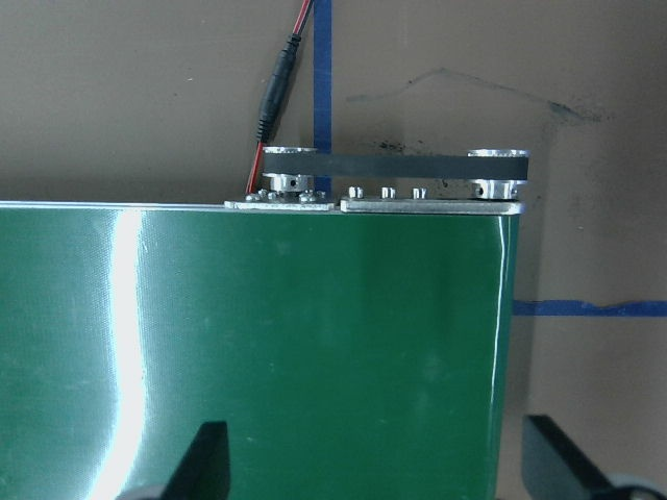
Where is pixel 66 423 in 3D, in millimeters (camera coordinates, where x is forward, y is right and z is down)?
(233, -132, 85)

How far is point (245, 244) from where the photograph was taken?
8.45 inches

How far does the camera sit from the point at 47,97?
274 millimetres

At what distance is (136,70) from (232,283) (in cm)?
14.3

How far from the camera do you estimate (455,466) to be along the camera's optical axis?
23.2 cm

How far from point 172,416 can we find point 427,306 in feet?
0.434

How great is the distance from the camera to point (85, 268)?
0.721 feet

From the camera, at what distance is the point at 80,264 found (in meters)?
0.220

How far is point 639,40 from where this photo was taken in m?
0.263

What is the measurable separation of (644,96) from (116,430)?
331mm

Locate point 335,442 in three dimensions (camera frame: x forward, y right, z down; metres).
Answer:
(0.231, -0.001, 0.092)

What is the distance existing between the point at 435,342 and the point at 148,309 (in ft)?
0.435

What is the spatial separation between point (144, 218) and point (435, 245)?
129 millimetres

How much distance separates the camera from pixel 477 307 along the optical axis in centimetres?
21.7

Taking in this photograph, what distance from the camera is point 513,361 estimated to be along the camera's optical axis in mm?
297

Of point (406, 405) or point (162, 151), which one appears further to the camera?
point (162, 151)

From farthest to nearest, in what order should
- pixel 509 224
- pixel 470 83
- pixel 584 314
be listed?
pixel 584 314, pixel 470 83, pixel 509 224

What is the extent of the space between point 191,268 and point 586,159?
0.224 metres

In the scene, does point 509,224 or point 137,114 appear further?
point 137,114

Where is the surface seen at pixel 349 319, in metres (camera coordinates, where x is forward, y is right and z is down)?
(0.220, 0.005, 0.032)

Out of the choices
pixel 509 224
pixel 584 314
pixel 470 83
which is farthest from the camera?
pixel 584 314

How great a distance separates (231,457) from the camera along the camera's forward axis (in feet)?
0.766
